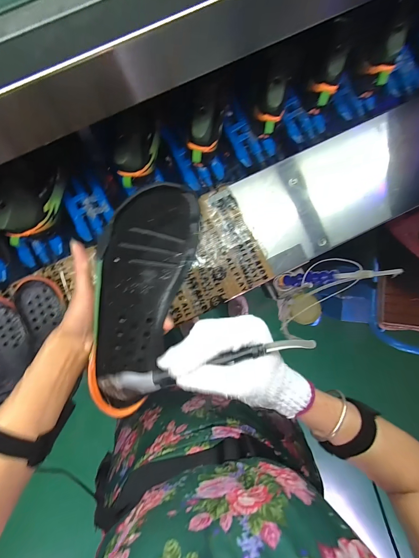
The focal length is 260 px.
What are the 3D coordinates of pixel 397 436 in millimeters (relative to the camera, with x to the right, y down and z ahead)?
(212, 178, 298)

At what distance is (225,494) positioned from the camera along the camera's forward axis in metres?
0.228

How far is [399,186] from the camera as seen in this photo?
835 millimetres

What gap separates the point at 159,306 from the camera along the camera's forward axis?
31.9cm

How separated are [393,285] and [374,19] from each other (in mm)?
701

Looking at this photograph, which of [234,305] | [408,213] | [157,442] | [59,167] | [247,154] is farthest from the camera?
[234,305]

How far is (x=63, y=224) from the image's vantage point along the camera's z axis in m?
0.613

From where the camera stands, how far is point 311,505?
0.692 ft

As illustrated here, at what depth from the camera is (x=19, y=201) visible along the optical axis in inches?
19.65

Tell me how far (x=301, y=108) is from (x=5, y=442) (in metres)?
0.829

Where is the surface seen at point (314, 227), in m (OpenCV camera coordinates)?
(0.424, -0.206, 1.061)

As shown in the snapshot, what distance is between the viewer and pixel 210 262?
60.1 cm

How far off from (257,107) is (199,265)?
0.377 metres

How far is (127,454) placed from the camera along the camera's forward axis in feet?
1.284

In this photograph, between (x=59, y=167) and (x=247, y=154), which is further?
(x=247, y=154)

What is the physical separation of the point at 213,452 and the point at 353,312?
92.6 centimetres

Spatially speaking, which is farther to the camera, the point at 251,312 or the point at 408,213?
the point at 251,312

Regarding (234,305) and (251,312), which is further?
(251,312)

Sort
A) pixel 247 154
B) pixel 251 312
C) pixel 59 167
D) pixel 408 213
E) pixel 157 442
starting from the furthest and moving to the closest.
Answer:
pixel 251 312 → pixel 408 213 → pixel 247 154 → pixel 59 167 → pixel 157 442

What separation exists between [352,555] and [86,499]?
50.6 cm

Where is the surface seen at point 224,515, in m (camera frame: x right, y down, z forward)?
(0.012, 0.182, 0.203)

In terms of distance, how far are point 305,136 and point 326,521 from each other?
0.723m

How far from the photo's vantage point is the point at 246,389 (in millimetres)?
245
